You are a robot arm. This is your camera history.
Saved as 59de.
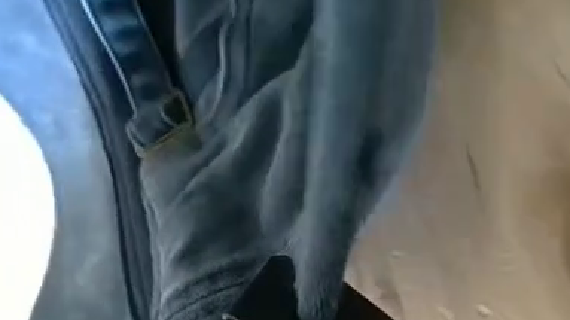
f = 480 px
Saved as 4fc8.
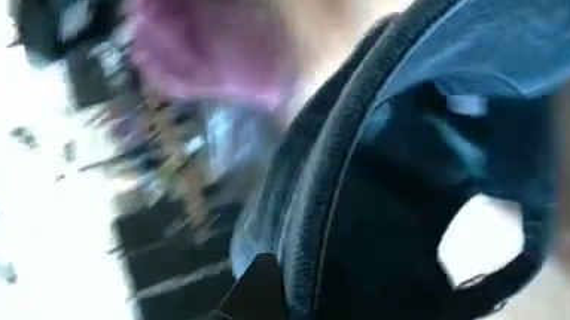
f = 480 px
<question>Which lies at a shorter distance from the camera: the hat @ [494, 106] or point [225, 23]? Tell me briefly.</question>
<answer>The hat @ [494, 106] is in front.</answer>
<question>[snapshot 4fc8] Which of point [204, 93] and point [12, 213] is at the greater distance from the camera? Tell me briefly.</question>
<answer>The farther one is point [12, 213].</answer>
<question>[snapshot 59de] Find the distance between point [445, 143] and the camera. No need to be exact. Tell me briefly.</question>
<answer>Its depth is about 12 centimetres.</answer>
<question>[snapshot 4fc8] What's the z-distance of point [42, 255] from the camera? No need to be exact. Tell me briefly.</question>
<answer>241 centimetres, roughly.</answer>
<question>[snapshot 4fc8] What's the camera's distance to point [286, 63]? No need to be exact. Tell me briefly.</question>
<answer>Approximately 57 centimetres.</answer>
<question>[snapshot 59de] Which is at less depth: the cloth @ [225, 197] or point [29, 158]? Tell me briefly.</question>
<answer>Closer: the cloth @ [225, 197]</answer>
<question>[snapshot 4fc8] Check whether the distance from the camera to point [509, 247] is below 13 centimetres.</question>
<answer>nope</answer>
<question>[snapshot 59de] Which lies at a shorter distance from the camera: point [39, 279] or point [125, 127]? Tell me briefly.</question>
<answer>Point [125, 127] is nearer the lens.</answer>
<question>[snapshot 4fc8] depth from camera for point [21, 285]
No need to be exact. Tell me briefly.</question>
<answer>Approximately 239 centimetres.</answer>
